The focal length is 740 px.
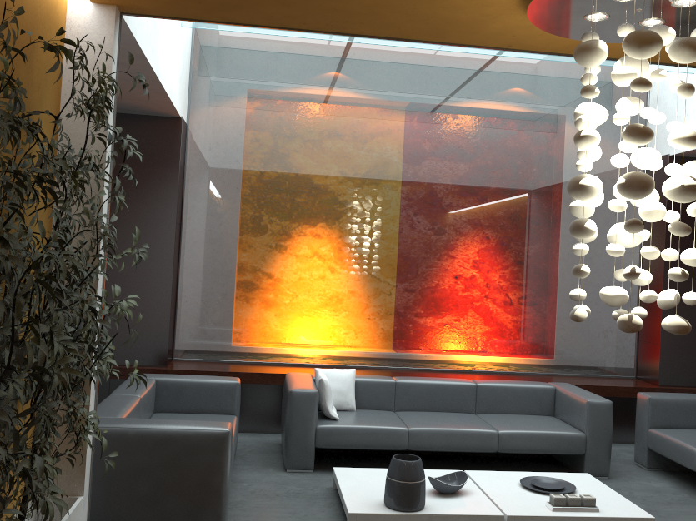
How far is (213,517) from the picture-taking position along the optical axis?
4.43 meters

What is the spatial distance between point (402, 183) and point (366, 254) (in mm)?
844

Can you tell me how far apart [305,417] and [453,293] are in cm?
260

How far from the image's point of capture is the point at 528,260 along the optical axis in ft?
26.2

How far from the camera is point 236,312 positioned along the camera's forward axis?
7.62m

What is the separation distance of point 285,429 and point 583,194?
3.56 metres

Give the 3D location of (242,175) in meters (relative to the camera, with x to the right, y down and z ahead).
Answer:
(-1.09, -0.88, 7.62)

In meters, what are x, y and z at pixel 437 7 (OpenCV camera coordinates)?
(0.45, -1.27, 3.67)

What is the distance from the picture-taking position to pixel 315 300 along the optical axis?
7716 millimetres

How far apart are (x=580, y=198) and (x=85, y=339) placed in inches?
82.9

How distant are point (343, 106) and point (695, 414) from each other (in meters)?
4.49

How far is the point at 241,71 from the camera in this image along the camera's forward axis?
761cm

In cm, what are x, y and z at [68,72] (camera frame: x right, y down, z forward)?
(-147, -99, 388)

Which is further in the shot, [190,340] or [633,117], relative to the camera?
[633,117]

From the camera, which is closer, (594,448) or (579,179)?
(579,179)

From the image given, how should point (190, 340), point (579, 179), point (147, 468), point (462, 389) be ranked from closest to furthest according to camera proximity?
point (579, 179)
point (147, 468)
point (462, 389)
point (190, 340)

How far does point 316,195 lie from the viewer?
25.3ft

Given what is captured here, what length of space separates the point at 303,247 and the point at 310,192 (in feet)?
1.90

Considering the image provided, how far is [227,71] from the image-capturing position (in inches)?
299

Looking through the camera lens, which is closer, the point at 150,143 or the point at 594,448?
the point at 594,448

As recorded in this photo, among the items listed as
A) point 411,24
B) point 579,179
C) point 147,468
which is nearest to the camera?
point 579,179

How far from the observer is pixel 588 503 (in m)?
4.91

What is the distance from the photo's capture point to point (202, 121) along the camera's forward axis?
7.57 metres
